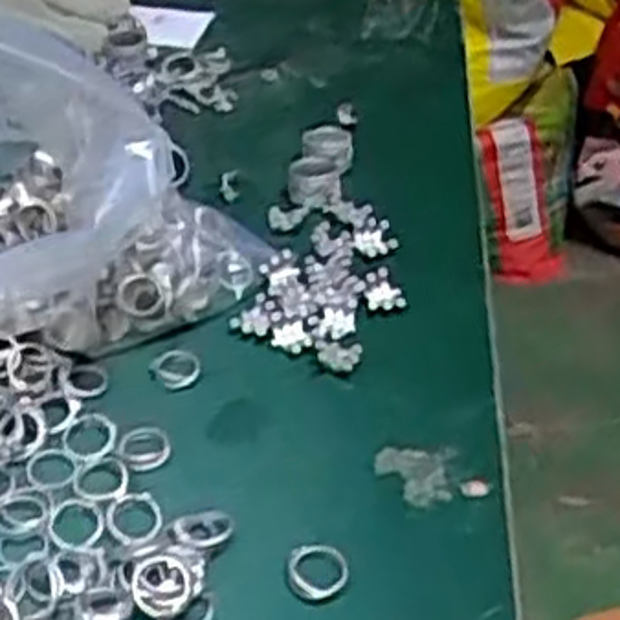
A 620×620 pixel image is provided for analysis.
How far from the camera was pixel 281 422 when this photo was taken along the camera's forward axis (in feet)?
1.700

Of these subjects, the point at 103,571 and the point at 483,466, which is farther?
the point at 483,466

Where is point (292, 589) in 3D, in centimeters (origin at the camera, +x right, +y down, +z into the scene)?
(-0.7, 10.1, 44.8)

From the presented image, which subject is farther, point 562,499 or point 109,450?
point 562,499

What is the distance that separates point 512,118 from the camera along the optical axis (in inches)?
68.42

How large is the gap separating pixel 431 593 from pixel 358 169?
27.6 centimetres

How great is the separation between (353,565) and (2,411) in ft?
0.522

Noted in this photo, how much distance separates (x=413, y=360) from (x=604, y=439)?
110.2cm

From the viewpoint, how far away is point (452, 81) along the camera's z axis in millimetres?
760

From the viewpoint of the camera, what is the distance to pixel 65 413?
1.673 ft

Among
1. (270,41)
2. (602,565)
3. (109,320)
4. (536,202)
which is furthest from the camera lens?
(536,202)

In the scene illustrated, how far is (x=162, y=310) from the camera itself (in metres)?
0.549

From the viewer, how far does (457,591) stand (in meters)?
0.453

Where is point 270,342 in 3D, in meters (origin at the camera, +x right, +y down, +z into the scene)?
(-0.018, 0.014, 0.553)

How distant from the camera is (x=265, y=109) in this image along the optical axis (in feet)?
2.393

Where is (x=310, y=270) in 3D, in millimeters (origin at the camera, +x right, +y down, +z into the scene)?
(0, -19, 589)

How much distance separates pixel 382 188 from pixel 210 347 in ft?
0.505

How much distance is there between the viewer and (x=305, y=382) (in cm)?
53.7

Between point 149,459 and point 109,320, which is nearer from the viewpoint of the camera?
point 149,459

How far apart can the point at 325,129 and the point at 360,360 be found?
181 millimetres

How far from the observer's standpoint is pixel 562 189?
5.983 ft

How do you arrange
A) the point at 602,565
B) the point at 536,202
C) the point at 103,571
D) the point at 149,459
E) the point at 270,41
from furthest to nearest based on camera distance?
the point at 536,202 > the point at 602,565 > the point at 270,41 > the point at 149,459 > the point at 103,571

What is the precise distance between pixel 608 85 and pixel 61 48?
3.942 ft
